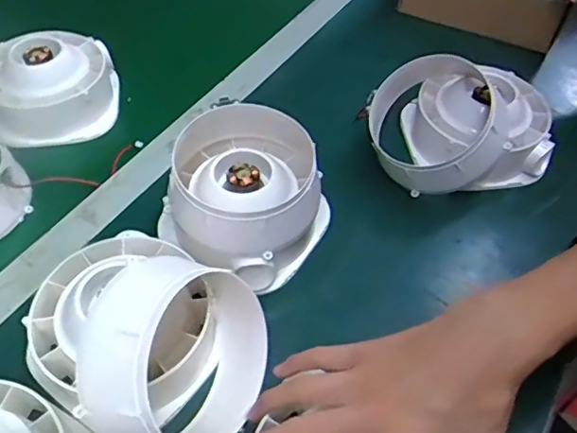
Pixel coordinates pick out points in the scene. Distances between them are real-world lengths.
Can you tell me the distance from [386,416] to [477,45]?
0.54 metres

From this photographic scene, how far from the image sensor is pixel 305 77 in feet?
2.16

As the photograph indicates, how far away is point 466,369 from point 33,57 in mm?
508

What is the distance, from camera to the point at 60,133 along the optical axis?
1.894 ft

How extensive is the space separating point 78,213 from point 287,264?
0.671 feet

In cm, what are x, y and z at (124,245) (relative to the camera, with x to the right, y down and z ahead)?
(-13.1, 2.3, 44.1)

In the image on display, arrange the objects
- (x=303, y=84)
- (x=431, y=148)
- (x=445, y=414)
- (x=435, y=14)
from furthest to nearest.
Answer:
1. (x=435, y=14)
2. (x=303, y=84)
3. (x=431, y=148)
4. (x=445, y=414)

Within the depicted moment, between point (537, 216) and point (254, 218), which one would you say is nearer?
point (254, 218)

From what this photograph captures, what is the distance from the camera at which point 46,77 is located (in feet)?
1.86

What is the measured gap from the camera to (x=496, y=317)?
13.27 inches

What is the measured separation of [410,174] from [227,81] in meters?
0.26

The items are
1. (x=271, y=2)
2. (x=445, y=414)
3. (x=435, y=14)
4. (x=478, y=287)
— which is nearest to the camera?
(x=445, y=414)

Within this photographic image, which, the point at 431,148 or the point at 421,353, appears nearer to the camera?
the point at 421,353

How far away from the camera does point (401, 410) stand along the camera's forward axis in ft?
1.03

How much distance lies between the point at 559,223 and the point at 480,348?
278 millimetres

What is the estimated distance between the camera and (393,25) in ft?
2.39

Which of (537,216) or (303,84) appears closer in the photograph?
(537,216)

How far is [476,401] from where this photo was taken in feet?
1.02

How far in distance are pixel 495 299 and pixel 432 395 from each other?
0.07 m

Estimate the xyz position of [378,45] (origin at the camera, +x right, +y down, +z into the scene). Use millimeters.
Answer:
(114, -216, 699)

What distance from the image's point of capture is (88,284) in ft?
1.32

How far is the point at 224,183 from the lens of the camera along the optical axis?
1.515ft

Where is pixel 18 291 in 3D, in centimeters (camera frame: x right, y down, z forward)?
(-22.6, 6.3, 46.1)
